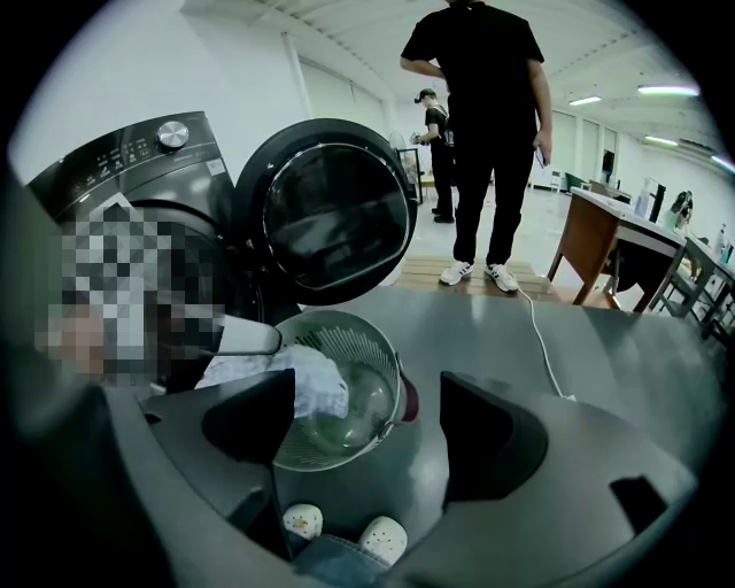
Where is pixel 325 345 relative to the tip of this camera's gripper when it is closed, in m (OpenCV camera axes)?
(-0.114, 0.108, 0.391)

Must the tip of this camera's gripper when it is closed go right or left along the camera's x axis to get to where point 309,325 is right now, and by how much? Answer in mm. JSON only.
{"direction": "left", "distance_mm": 143}

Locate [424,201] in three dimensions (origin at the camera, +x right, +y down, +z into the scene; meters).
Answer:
(1.097, -1.690, 2.961)

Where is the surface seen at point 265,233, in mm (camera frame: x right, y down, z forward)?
(-197, -113, 304)

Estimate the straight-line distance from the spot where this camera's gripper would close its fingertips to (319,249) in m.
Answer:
0.311

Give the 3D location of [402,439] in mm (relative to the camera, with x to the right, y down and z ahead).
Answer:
(99, 403, 382)

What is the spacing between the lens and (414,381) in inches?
19.83

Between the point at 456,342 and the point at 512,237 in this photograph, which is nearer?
the point at 456,342

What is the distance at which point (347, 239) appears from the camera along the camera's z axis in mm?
385

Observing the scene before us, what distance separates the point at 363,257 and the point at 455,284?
74.5 centimetres

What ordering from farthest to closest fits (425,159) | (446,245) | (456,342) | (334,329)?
(425,159) > (446,245) > (456,342) > (334,329)

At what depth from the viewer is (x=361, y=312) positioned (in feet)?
2.622

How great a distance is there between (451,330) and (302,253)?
1.913 feet

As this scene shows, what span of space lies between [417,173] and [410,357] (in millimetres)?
3191

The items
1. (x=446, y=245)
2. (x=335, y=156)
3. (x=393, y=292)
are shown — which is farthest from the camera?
(x=446, y=245)

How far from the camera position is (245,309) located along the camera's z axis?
396mm

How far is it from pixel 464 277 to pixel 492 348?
1.883 ft

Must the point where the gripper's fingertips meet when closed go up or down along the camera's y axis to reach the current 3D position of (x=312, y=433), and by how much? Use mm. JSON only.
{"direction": "down", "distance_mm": 379}

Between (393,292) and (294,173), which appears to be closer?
(294,173)

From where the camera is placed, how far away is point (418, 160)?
247.6 cm

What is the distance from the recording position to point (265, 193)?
10.90 inches

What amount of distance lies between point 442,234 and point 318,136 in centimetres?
172.6

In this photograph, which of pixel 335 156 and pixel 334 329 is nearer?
pixel 335 156

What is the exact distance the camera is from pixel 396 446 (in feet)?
1.213

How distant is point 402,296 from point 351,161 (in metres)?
0.631

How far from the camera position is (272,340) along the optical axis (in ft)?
0.393

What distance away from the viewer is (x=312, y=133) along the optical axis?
26.3 centimetres
